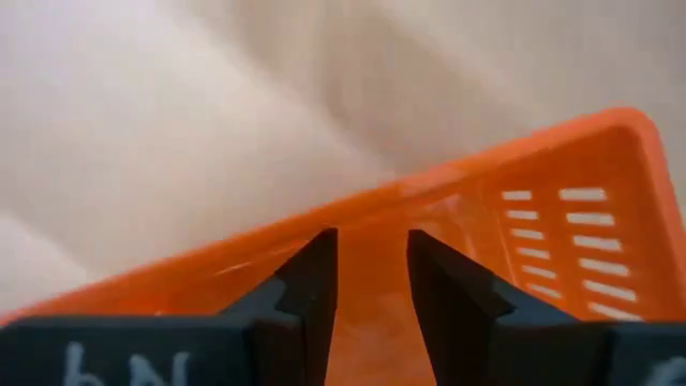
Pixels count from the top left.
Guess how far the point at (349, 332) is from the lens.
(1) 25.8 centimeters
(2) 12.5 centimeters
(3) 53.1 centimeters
2
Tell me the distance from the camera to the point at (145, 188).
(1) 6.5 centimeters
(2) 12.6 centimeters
2
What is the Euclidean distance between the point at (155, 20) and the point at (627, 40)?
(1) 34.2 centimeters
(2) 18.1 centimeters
2
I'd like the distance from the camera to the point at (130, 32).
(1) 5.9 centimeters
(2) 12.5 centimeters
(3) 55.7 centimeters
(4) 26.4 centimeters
2
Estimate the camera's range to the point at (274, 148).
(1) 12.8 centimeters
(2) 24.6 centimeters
1
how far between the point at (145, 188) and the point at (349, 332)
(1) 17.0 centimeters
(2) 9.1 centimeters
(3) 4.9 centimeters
2
